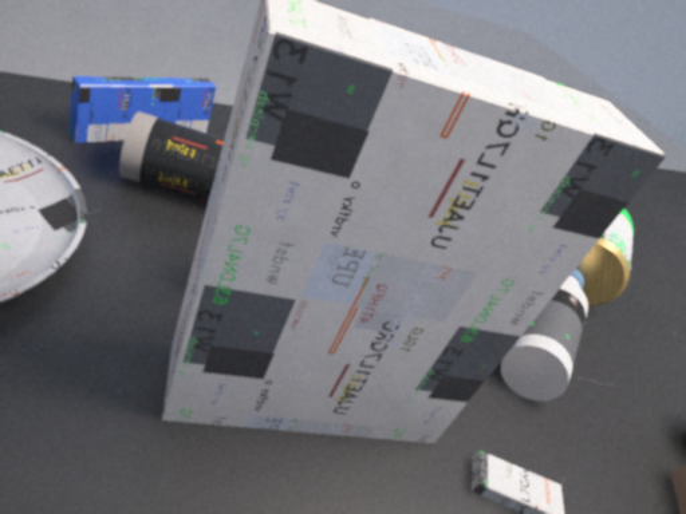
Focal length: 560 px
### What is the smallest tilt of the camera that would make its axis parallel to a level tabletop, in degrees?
~36°

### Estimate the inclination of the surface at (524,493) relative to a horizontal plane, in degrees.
~1°

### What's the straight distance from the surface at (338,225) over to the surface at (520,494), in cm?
~21.9 centimeters

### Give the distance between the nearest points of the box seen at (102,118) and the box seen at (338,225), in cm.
~22.2 centimeters

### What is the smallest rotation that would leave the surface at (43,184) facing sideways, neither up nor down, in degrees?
~68°

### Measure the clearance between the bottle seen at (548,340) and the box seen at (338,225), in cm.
~6.7 centimeters

